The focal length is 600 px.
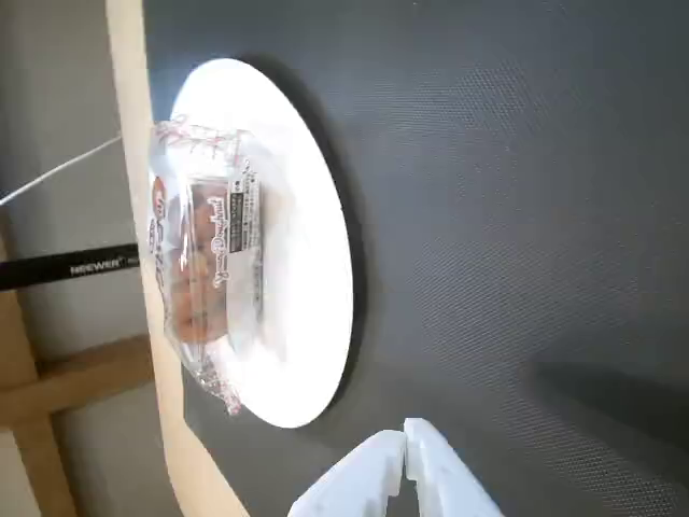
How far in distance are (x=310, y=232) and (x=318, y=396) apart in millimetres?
70

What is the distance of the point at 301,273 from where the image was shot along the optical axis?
0.750 feet

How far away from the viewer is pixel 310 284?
226 millimetres

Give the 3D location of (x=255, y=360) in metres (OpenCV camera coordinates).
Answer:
(-0.063, 0.050, 0.273)

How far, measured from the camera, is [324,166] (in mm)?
200

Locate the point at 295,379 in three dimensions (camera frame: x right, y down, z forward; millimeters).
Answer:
(-40, 54, 249)

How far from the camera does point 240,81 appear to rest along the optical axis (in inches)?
8.94

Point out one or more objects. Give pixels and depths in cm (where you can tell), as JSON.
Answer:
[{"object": "dish", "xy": [307, 269], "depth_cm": 22.5}, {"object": "mat", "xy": [517, 194]}, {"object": "snack", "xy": [206, 259]}]

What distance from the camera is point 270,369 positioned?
0.27 m

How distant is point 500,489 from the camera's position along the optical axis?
0.18 meters

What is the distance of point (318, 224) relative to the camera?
212 mm

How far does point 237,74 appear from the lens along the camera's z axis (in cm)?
22.7
